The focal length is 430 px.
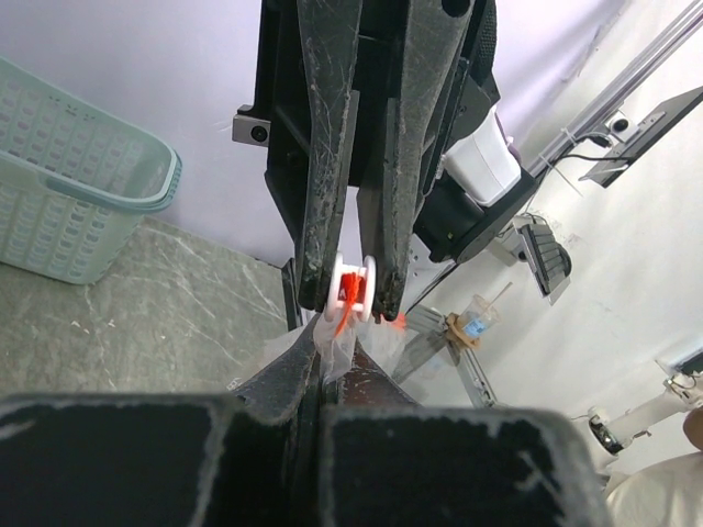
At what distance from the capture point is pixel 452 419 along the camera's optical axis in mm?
34

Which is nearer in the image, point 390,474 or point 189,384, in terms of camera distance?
point 390,474

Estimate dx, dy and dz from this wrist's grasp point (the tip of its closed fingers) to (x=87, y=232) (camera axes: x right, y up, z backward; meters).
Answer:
(-0.311, 0.059, -0.352)

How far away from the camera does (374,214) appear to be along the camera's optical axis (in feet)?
0.34

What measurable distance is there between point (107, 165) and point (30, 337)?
269 millimetres

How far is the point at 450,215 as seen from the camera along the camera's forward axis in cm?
47.8

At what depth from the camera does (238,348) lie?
667mm

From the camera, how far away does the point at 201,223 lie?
825 millimetres

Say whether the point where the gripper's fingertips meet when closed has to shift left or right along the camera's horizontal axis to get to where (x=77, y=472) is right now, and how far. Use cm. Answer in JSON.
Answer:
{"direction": "left", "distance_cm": 2.1}

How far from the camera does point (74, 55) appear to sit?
623 millimetres

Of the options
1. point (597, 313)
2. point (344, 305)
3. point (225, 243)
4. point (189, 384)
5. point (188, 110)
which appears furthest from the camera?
point (597, 313)

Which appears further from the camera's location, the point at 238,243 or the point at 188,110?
the point at 238,243

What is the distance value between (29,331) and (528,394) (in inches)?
80.47

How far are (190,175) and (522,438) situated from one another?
826mm

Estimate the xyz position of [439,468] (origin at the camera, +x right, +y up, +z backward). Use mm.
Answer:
(7, -15, -31)

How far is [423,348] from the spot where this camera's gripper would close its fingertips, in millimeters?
992

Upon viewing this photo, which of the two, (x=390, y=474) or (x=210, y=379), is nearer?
(x=390, y=474)

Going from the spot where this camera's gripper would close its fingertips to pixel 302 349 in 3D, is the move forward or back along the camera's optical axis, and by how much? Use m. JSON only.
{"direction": "back", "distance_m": 0.045}

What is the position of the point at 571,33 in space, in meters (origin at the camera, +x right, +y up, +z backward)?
(0.427, 0.450, -0.821)

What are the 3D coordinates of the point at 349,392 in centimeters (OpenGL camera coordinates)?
(0.0, -2.3, -7.9)

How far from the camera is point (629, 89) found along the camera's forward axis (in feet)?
2.61

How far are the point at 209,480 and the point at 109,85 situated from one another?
2.549 ft

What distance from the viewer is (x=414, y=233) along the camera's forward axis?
0.52 metres

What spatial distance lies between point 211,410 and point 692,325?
2550 mm

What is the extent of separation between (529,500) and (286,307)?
799 millimetres

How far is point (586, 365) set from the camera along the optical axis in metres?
2.00

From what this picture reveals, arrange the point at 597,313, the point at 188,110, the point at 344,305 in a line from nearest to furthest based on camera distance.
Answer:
the point at 344,305 → the point at 188,110 → the point at 597,313
